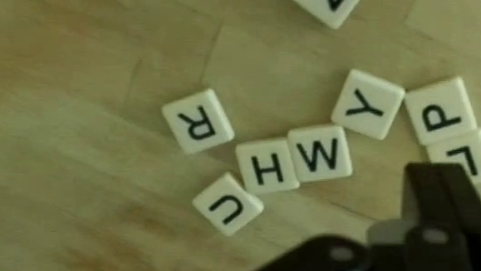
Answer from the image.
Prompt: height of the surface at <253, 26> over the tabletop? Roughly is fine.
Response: Roughly 0 cm

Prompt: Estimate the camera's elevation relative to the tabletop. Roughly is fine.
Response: Roughly 20 cm

